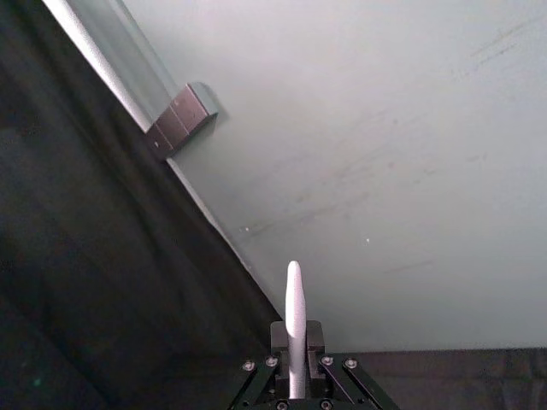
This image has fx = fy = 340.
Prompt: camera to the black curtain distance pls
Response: 0.910 metres

